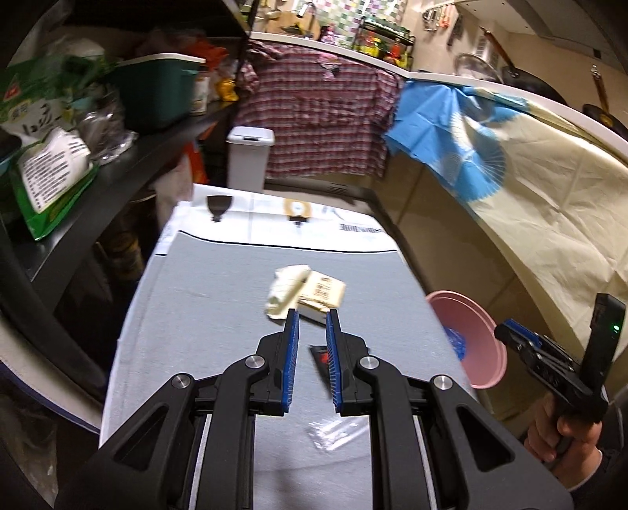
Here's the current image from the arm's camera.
From where the camera stands, is point (x=179, y=305) or point (x=495, y=279) closer?
Point (x=179, y=305)
Range to point (x=386, y=274)? No need to be exact. Say it as you would aloud.
Four hundred twenty-eight millimetres
Find the distance between point (x=419, y=326) and the camera. No need to be exact. Say it as you would aloud.
Three hundred forty-six millimetres
How far into the scene is point (x=515, y=292), counting from the camera? No need to be exact. Say it as you would aloud.
Four hundred sixty millimetres
